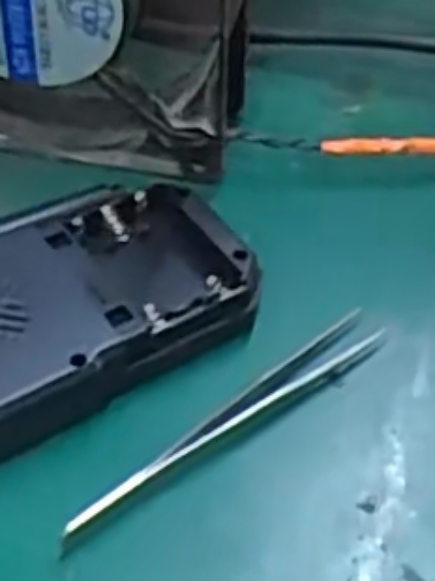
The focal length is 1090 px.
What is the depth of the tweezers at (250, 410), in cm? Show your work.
Edge pixels: (65, 528), (353, 325)
Physical size across the line of sight ≈ 9.1 cm
Apparent size = √((353 − 65)² + (528 − 325)²) = 352 px
Distance = focal length × physical size / apparent size = 1090 × 9.1 / 352 = 28.2 cm
